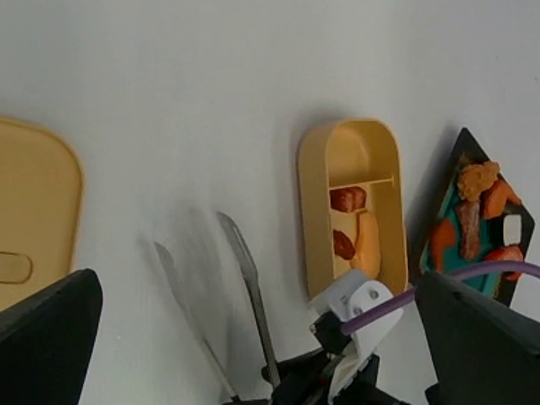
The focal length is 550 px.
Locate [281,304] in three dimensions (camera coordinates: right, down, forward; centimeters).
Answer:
(1.1, 9.2, 49.5)

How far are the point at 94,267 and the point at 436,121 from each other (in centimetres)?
43.1

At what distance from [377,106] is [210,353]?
306 millimetres

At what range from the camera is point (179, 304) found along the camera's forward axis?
1.412ft

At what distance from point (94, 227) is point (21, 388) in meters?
0.301

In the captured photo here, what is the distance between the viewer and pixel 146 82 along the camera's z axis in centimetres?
41.4

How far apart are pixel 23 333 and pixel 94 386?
1.041ft

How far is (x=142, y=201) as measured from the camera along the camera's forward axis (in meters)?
0.412

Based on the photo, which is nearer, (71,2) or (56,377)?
(56,377)

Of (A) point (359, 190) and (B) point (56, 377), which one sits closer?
(B) point (56, 377)

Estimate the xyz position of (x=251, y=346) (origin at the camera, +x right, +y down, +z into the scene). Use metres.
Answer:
(-0.017, 0.125, 0.474)

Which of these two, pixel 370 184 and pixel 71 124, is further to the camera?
pixel 370 184

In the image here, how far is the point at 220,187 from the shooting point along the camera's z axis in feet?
1.490

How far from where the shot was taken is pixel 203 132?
1.459 feet

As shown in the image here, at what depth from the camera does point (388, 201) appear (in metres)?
0.547

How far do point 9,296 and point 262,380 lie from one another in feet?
0.754

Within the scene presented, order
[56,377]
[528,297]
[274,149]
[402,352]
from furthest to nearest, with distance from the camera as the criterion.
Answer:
[528,297]
[402,352]
[274,149]
[56,377]

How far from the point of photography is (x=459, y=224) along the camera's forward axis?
647 mm

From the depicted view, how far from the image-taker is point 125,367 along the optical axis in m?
0.403

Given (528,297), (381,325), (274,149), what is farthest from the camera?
(528,297)

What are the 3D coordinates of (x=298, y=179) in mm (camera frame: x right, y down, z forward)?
(26, -21, 504)

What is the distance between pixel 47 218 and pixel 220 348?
0.178 meters

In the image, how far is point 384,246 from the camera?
0.555 metres
